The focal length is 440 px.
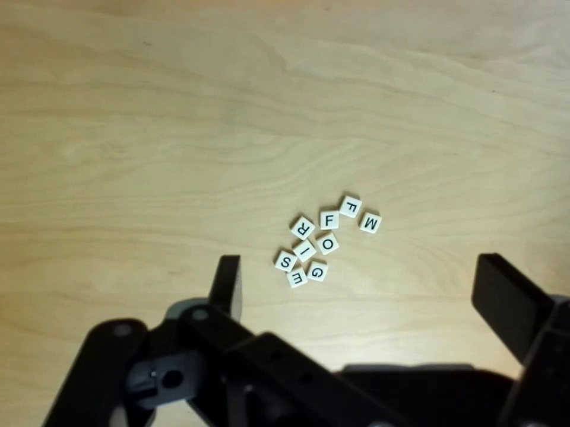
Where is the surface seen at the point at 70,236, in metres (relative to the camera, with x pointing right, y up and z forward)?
(-0.201, -0.022, 0.406)

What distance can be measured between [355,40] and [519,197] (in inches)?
9.69

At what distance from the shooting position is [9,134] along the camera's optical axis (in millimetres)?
370

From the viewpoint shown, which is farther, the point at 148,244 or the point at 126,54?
the point at 148,244

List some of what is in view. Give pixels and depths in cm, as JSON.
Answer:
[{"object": "letter tiles", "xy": [328, 243], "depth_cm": 44.9}]

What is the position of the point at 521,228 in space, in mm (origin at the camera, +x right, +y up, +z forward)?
(261, -17, 485)

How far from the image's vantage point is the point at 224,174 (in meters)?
0.41

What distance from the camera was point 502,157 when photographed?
0.45 meters

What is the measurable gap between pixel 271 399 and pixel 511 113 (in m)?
0.44

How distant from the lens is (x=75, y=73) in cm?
36.3

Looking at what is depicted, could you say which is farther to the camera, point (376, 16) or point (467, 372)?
point (376, 16)

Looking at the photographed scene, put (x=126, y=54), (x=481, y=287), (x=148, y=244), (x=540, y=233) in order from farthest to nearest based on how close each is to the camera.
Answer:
1. (x=540, y=233)
2. (x=148, y=244)
3. (x=126, y=54)
4. (x=481, y=287)

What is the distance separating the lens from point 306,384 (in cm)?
8.3

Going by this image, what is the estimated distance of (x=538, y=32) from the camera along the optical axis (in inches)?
16.39

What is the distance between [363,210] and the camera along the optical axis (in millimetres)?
447

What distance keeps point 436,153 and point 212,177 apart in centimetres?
22.3

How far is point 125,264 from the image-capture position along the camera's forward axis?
0.42m

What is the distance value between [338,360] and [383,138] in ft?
0.84
